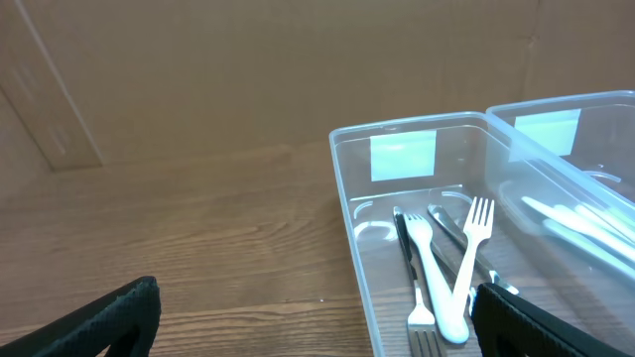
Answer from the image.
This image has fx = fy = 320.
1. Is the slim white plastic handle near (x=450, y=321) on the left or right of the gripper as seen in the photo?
right
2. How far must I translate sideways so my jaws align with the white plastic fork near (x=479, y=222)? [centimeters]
right: 17.8 cm
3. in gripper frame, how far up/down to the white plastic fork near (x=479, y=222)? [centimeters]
down: 12.8 cm
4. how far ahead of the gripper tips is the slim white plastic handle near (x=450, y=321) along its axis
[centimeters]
11.0 cm
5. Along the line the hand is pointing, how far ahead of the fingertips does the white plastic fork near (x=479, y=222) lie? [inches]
9.0 in
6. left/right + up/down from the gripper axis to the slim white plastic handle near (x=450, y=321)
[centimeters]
right: 10.7 cm, then down: 14.4 cm
